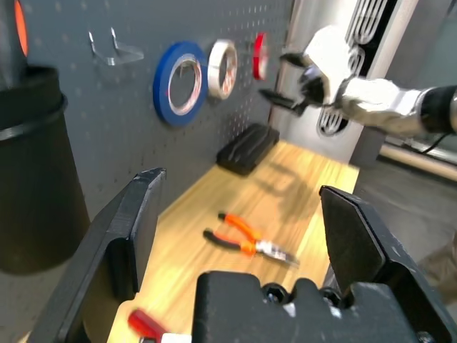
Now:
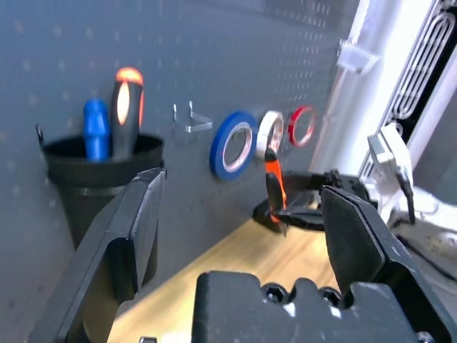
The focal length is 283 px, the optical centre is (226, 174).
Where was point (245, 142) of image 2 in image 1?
[194, 79]
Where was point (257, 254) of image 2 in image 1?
[225, 200]
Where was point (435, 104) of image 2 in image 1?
[396, 24]
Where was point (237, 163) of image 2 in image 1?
[188, 105]
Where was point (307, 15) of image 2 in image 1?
out of view
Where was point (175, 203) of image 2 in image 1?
[119, 156]
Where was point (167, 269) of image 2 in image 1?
hidden
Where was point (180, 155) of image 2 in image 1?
[113, 99]
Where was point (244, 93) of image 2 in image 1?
[184, 17]
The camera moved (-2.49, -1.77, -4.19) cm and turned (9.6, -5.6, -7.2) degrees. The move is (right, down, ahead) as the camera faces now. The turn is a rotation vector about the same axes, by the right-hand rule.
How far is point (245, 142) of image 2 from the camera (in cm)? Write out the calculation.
Match in image 1: (194, 79)
Lens distortion: small
With the camera's turn undone = (194, 79) rotated by (-9.6, 5.6, 7.2) degrees = (231, 128)
Parallax in x = 231 − 245 = -14 px
Pixels from centre = 231 − 226 = 5 px
Depth = (focal length × move right − pixels from centre × move ahead) / parallax = (283 × (-2.49) − 5 × (-4.19)) / (-14) = (-704.67 − (-20.95)) / (-14) = -683.72 / (-14) = 48.8 cm
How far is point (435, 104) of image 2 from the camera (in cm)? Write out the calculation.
Match in image 1: (396, 24)
Lens distortion: small
With the camera's turn undone = (396, 24) rotated by (-9.6, 5.6, 7.2) degrees = (438, 96)
Parallax in y = 96 − 104 = -8 px, too small to triangulate
Estimated depth ≈ 91.2 cm
